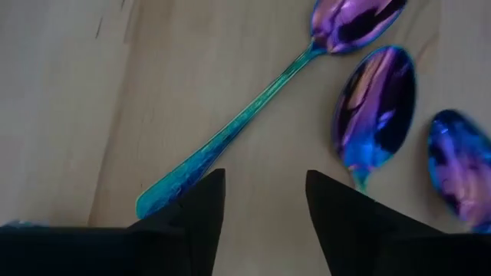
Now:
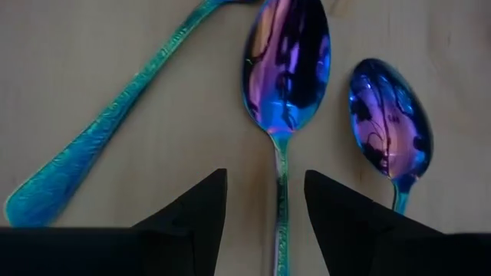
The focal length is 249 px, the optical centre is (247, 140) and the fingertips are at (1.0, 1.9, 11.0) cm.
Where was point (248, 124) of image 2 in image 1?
[331, 160]
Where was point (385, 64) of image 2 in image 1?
[468, 115]
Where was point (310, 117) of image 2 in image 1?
[389, 158]
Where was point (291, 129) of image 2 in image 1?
[371, 167]
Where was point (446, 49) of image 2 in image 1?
out of view
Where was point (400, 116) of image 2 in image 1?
[479, 166]
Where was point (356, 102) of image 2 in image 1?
[434, 147]
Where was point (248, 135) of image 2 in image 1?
[331, 169]
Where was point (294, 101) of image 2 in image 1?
[380, 145]
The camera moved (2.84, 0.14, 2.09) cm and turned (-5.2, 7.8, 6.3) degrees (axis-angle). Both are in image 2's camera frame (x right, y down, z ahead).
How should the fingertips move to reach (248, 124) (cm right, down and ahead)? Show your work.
Same point in image 1: (331, 160)
Lens distortion: small
With the camera's turn undone = (331, 160) rotated by (5.2, -7.8, -6.3) degrees = (295, 130)
Parallax in x = 295 - 248 = 47 px
Pixels from centre = 295 - 247 = 48 px
Depth = (focal length · move right - pixels from centre · move ahead) / parallax = (249 · 2.84 - 48 · 2.09) / 47 = (707.16 - 100.32) / 47 = 606.84 / 47 = 12.9 cm
Right of the camera = (x - centre x) · depth / focal length = (248 - 247) · 12.9 / 249 = 0.1 cm
Down from the camera = (y - centre y) · depth / focal length = (124 - 140) · 12.9 / 249 = -0.8 cm
From the fingertips = (right, down, depth) - fingertips = (0.1, -0.8, 12.9) - (1.0, 1.9, 11.0) = (-0.9, -2.7, 1.9) cm
Between the fingers? no
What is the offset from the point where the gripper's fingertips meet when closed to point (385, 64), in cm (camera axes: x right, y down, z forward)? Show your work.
Same point in image 1: (468, 115)
Lens distortion: small
With the camera's turn undone = (468, 115) rotated by (5.2, -7.8, -6.3) degrees = (412, 75)
Parallax in x = 412 - 385 = 27 px
Pixels from centre = 412 - 247 = 165 px
Depth = (focal length · move right - pixels from centre · move ahead) / parallax = (249 · 2.84 - 165 · 2.09) / 27 = (707.16 - 344.85) / 27 = 362.31 / 27 = 13.4 cm
Right of the camera = (x - centre x) · depth / focal length = (385 - 247) · 13.4 / 249 = 7.4 cm
Down from the camera = (y - centre y) · depth / focal length = (64 - 140) · 13.4 / 249 = -4.1 cm
From the fingertips = (right, down, depth) - fingertips = (7.4, -4.1, 13.4) - (1.0, 1.9, 11.0) = (6.4, -6.0, 2.4) cm
Between the fingers? no
